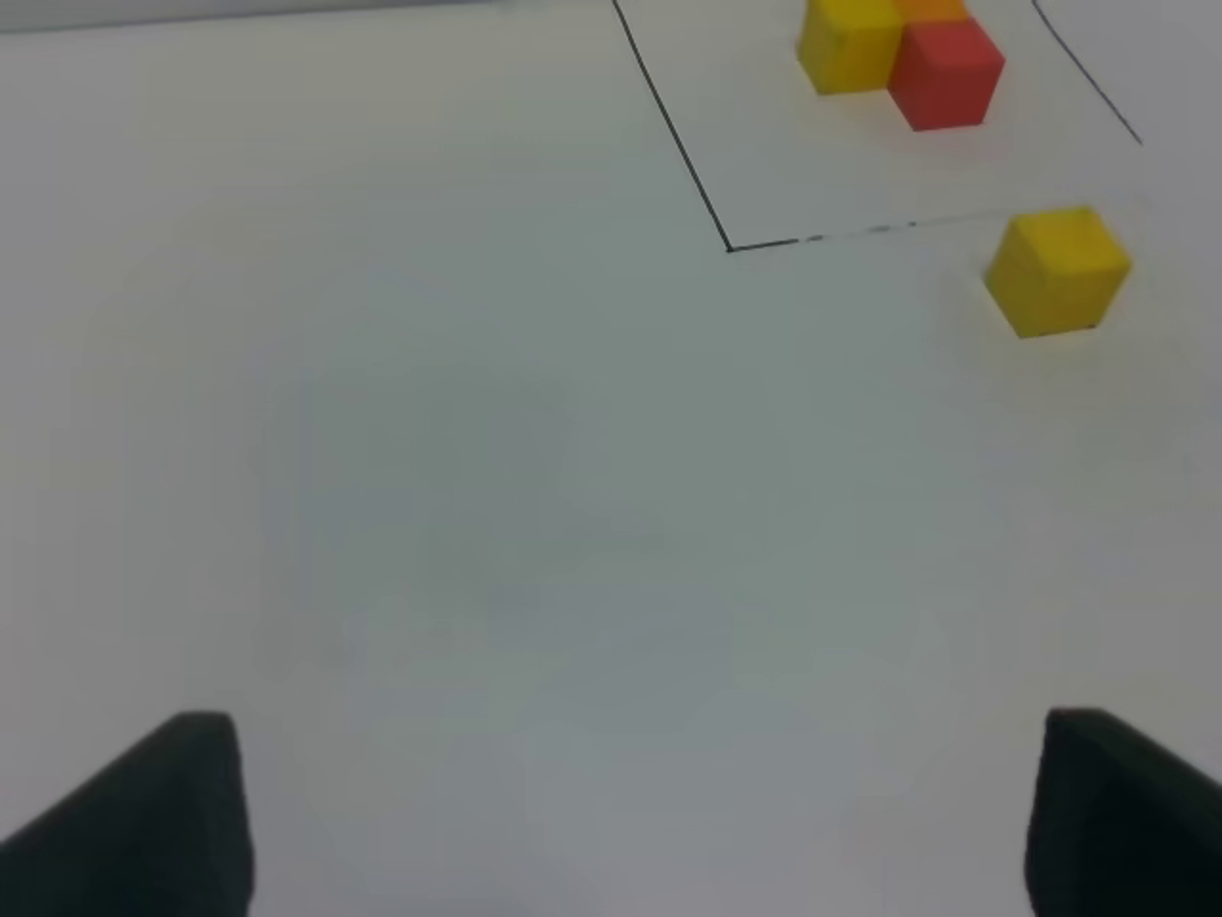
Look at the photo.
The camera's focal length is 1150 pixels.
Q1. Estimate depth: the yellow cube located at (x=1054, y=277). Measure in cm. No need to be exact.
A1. Approx. 49 cm

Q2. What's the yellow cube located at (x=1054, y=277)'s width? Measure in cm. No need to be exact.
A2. Approx. 6 cm

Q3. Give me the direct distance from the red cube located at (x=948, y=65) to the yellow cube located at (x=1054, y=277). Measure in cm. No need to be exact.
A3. Approx. 16 cm

